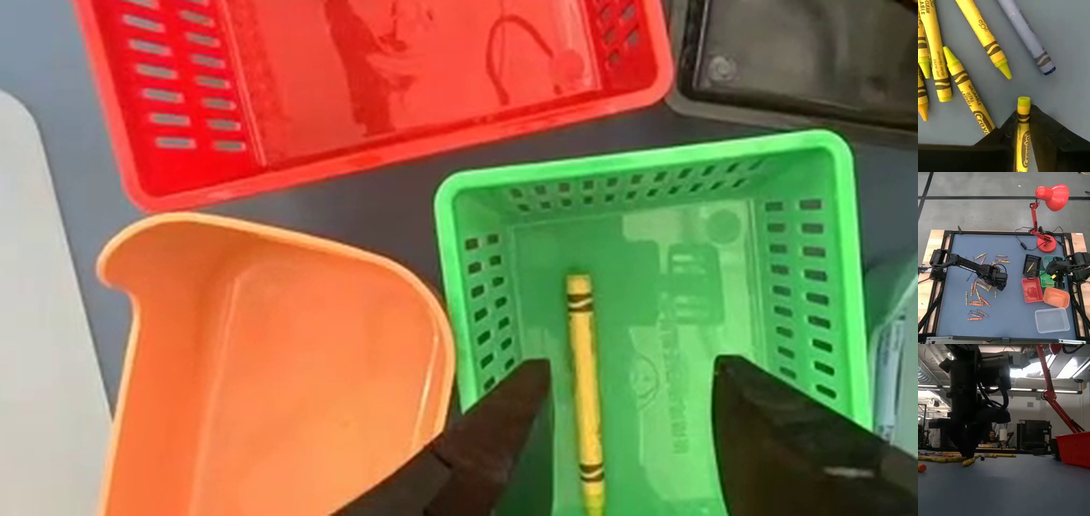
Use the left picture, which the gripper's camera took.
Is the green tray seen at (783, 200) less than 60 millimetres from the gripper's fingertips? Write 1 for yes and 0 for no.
0
